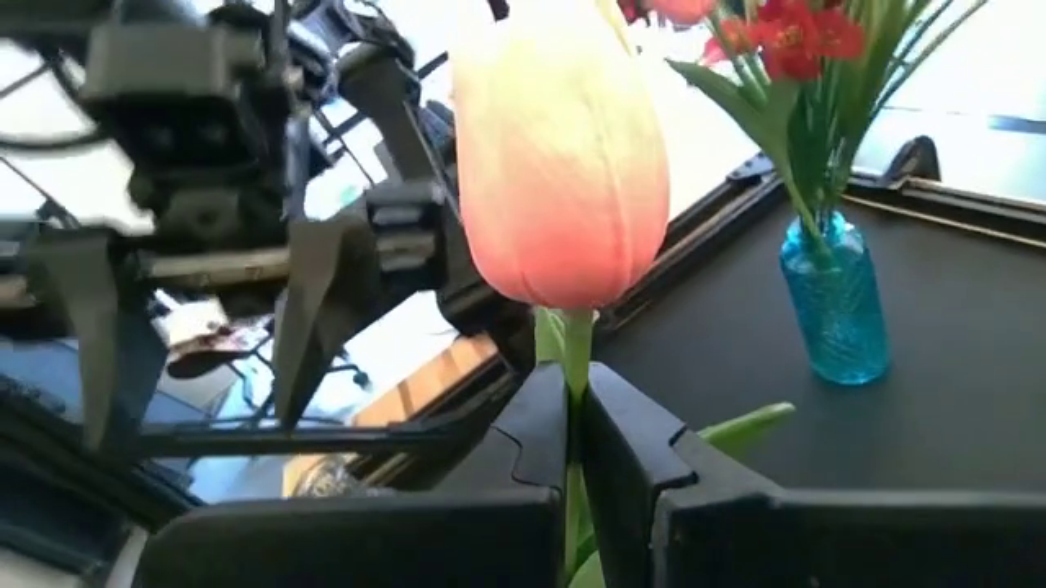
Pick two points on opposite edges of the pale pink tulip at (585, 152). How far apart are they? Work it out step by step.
Actual size ≈ 3.4 cm
Opposite edges: (458, 162), (665, 146)
Apparent size = sqrt((665 - 458)^2 + (162 - 146)^2) = 208 px
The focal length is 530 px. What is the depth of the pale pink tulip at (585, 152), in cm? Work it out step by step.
Distance = focal length * actual size / apparent size = 530 * 3.4 / 208 = 8.7 cm
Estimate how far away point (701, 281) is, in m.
0.571
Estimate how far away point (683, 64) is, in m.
0.272
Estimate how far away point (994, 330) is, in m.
0.375
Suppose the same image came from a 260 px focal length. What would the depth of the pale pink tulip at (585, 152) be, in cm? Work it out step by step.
Distance = focal length * actual size / apparent size = 260 * 3.4 / 208 = 4.2 cm
